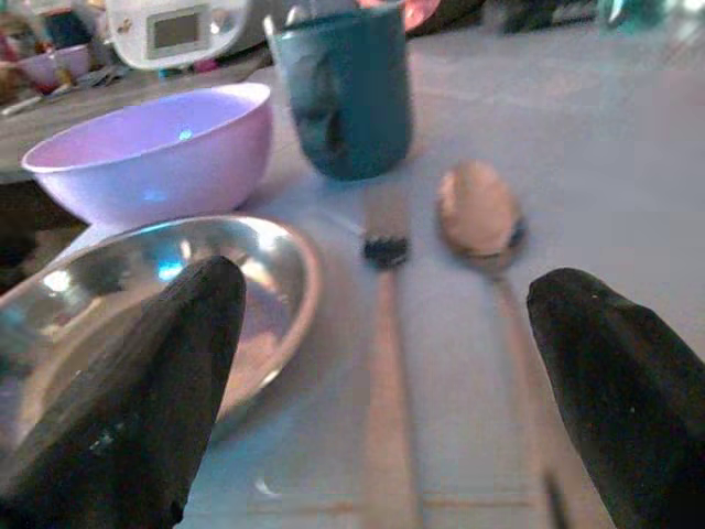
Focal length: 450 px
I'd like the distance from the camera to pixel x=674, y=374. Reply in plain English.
From the viewpoint of this photo, pixel x=674, y=374 is 6.2 cm away.
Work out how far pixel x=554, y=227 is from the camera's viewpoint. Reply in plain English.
The camera's distance to pixel x=554, y=227 comes out to 20.1 cm.
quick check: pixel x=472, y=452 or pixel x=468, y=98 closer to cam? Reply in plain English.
Of pixel x=472, y=452 and pixel x=468, y=98, nearest the camera position is pixel x=472, y=452.
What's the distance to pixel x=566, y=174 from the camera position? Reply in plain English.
Pixel x=566, y=174 lies at roughly 24.0 cm from the camera.
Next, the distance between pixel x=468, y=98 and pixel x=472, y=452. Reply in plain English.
A string stretched from pixel x=468, y=98 to pixel x=472, y=452 would measure 33.2 cm.
